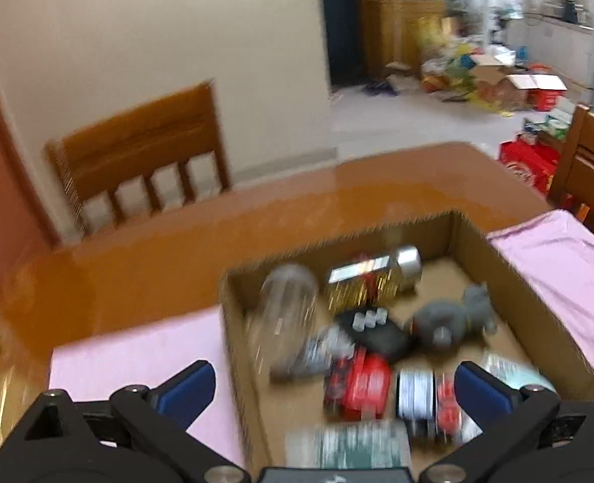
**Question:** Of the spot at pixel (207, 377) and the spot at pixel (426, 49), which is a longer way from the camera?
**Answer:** spot at pixel (426, 49)

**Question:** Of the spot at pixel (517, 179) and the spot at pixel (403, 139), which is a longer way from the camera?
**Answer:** spot at pixel (403, 139)

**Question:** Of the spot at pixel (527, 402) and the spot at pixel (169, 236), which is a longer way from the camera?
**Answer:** spot at pixel (169, 236)

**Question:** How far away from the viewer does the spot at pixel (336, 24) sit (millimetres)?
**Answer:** 3449

